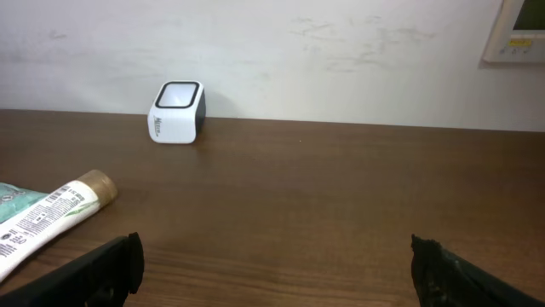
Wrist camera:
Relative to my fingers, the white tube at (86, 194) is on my left.
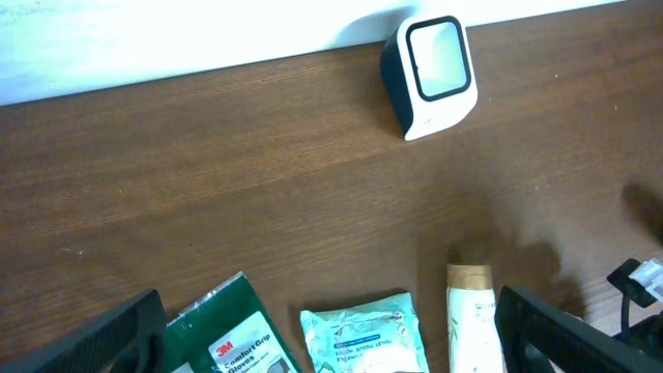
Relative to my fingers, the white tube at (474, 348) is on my right.
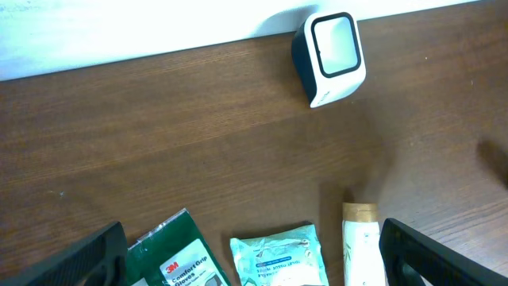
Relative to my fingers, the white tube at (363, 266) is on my right.
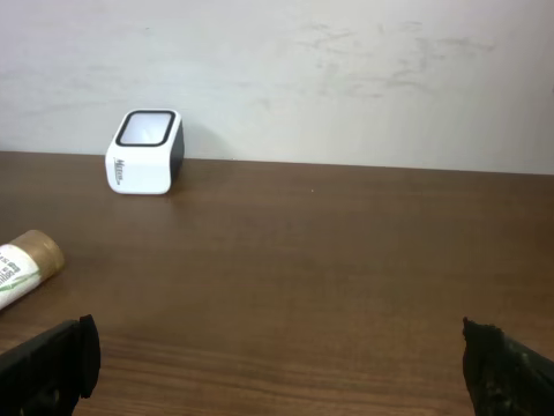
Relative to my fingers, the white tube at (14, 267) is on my left.
